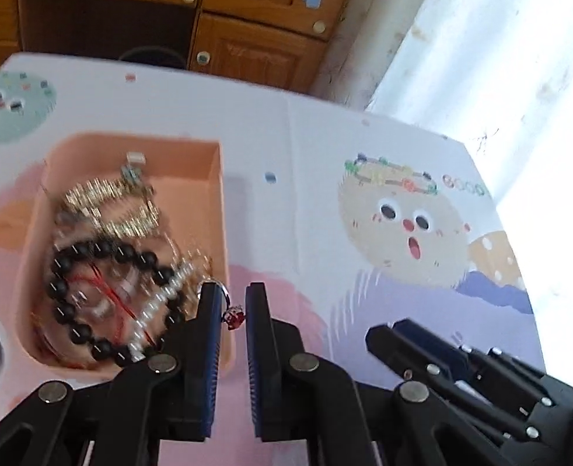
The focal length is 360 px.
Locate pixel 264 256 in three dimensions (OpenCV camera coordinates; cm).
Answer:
(-1.8, 1.9, 29.4)

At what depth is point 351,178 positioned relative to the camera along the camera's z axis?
1.247 ft

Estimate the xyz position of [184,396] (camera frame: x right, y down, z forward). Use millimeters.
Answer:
(-20, 35, 69)

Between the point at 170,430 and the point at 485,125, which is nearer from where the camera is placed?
the point at 170,430

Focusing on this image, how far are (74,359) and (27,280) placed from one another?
0.192 ft

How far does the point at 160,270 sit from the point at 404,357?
0.16 m

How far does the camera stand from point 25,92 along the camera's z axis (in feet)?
0.96

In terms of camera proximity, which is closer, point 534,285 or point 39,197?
point 39,197

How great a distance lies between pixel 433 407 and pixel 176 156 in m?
0.27

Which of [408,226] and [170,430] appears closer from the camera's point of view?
[170,430]

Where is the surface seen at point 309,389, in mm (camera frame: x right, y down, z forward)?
(6, 33, 71)

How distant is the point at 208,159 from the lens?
286 mm

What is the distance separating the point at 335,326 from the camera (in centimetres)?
28.0

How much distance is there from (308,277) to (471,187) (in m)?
0.31

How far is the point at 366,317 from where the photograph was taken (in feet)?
0.97

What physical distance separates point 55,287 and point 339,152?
1.048 feet

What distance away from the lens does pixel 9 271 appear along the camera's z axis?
8.11 inches

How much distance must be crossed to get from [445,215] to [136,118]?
0.37 meters

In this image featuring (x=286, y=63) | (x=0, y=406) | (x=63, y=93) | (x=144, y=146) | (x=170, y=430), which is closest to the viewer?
(x=170, y=430)

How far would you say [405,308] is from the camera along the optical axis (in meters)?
0.31

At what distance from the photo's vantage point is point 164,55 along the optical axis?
3.530 ft

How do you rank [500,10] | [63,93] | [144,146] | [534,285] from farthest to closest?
[500,10] > [534,285] > [63,93] > [144,146]

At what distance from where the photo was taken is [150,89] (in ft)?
1.17
